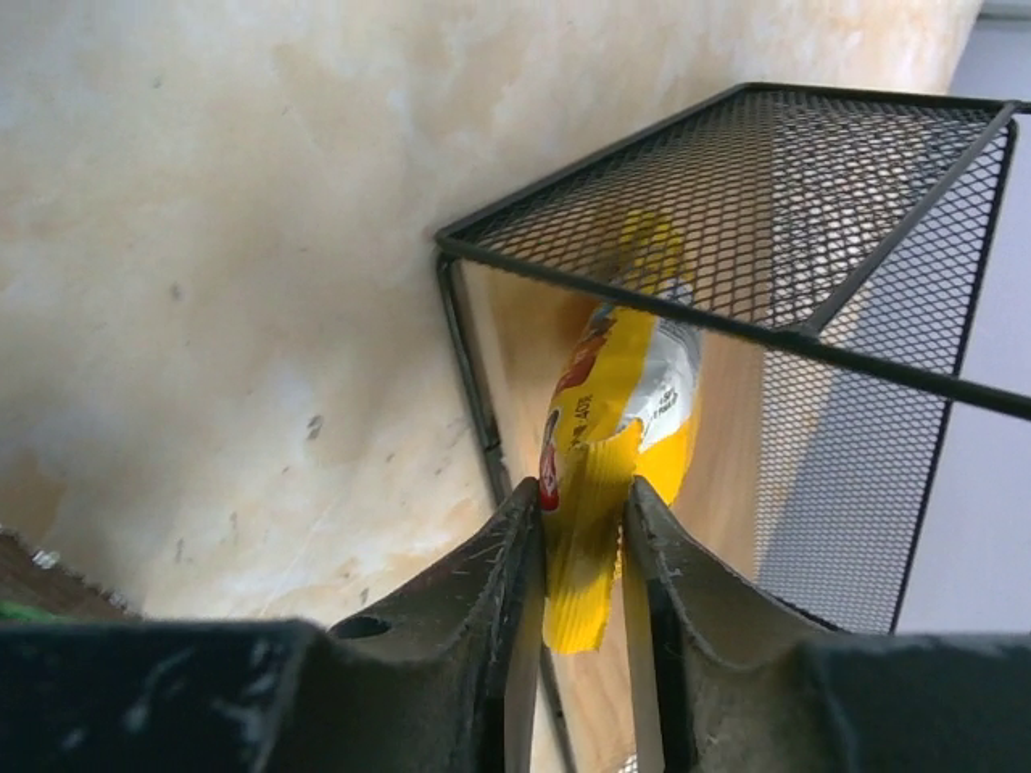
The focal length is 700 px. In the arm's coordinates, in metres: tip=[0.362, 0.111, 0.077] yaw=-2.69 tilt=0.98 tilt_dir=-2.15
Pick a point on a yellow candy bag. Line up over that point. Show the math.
Yellow candy bag: at (624, 403)
Where the gripper would land: (405, 409)
Gap right in the picture ≈ 0.005 m
Gap up in the picture ≈ 0.020 m
Picture right, in the arm's axes = (cos(yaw), sin(yaw)) = (cos(-2.69), sin(-2.69)) = (-0.900, -0.436)
Picture up, in the arm's axes = (-sin(yaw), cos(yaw)) = (0.436, -0.900)
Move = gap right · picture right + gap up · picture up = 0.005 · (-0.900, -0.436) + 0.020 · (0.436, -0.900) = (0.004, -0.020) m
Target = tip + move = (0.362, 0.111) + (0.004, -0.020) = (0.366, 0.091) m
Distance to move = √(0.004² + (-0.020)²) = 0.02040 m
Lined up before moving (within 0.02 m)? 0.02040 ≥ 0.02, so no
